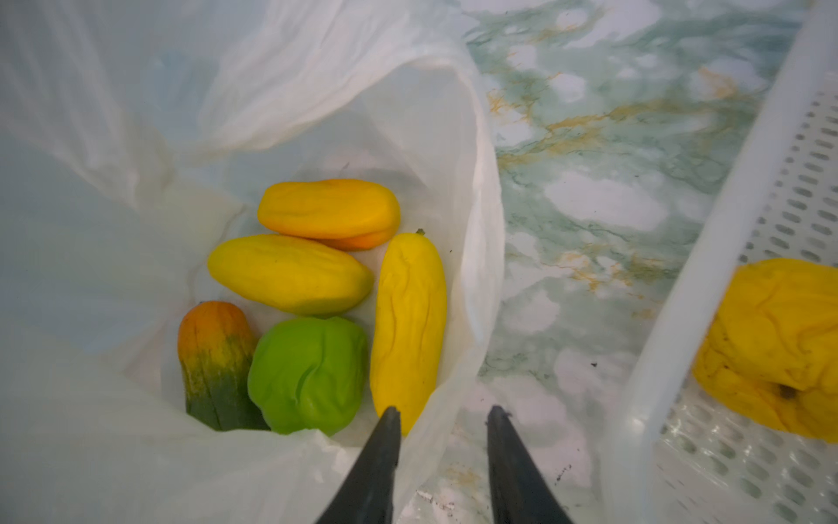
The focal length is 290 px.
Swinging the camera right or left: which one points it more away from the green-orange fruit seen at (216, 341)? Right
So that the arms' paths don't cross, which object should the left-hand arm in the image handle, the green-orange fruit seen at (216, 341) or the long yellow fruit seen at (411, 306)? The green-orange fruit
